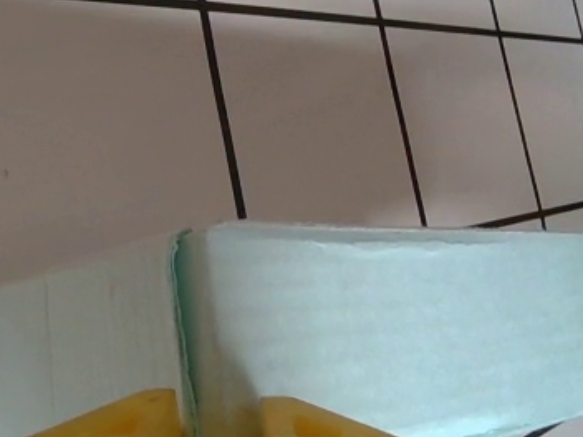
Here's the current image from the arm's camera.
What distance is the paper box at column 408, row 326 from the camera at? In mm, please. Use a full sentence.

From where the picture was taken, the paper box at column 408, row 326 is about 120 mm away.

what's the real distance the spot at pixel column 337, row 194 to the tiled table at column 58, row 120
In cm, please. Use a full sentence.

As the crow flies, the spot at pixel column 337, row 194 to the tiled table at column 58, row 120 is 11.8 cm.

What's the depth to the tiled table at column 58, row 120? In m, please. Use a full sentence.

The tiled table at column 58, row 120 appears at a camera distance of 0.190 m.

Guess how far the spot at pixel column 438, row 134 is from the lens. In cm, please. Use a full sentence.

The spot at pixel column 438, row 134 is at a depth of 31.7 cm.

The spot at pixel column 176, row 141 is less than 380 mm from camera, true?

yes

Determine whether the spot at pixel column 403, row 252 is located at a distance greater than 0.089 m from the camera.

yes

